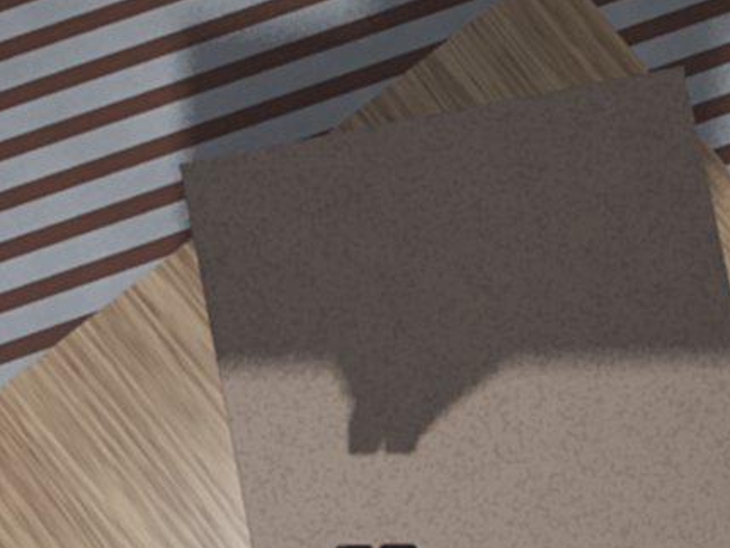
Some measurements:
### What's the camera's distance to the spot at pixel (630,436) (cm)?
16.3

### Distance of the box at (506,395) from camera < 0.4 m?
Yes.

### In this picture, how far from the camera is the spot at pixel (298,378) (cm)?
15.8

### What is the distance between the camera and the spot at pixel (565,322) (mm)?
164

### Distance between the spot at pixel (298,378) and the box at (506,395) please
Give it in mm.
57

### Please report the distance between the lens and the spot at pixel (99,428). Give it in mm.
220

